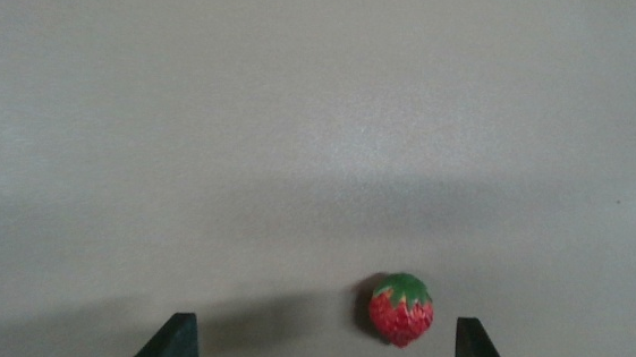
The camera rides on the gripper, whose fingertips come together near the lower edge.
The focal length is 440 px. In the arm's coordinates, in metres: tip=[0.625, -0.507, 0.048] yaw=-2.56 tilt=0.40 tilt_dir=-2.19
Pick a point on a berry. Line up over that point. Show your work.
Berry: at (403, 309)
Going straight down, the gripper lands at: (294, 309)
Error right in the picture ≈ 0.046 m
Error up in the picture ≈ 0.001 m
Picture right, in the arm's axes = (cos(yaw), sin(yaw)) = (cos(-2.56), sin(-2.56)) = (-0.836, -0.549)
Picture up, in the arm's axes = (-sin(yaw), cos(yaw)) = (0.549, -0.836)
Move = error right · picture right + error up · picture up = 0.046 · (-0.836, -0.549) + 0.001 · (0.549, -0.836) = (-0.038, -0.026) m
Target = tip + move = (0.625, -0.507) + (-0.038, -0.026) = (0.587, -0.533) m
Distance to move = √((-0.038)² + (-0.026)²) = 0.046 m
Already lined up (within 0.02 m)? 0.046 ≥ 0.02, so no
